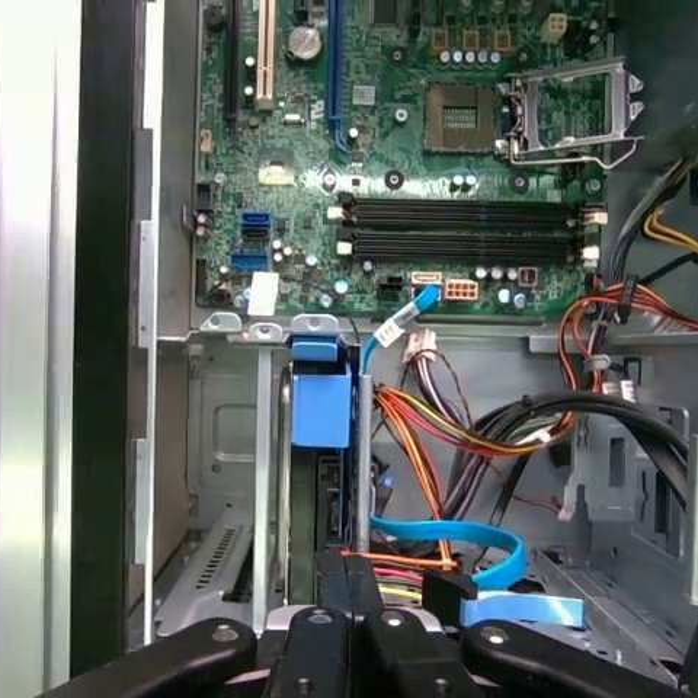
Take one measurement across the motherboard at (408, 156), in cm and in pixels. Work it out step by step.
True size ≈ 23.7 cm
Opposite edges: (197, 153), (604, 160)
Apparent size = √((604 - 197)² + (160 - 153)²) = 407 px
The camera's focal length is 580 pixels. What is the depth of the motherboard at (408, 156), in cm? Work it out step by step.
Depth = focal length × true size / apparent size = 580 × 23.7 / 407 = 33.8 cm
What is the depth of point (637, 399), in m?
0.299
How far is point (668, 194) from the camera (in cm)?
32.2
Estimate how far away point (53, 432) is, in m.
0.375
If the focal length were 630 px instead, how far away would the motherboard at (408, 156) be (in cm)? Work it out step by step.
Depth = focal length × true size / apparent size = 630 × 23.7 / 407 = 36.7 cm
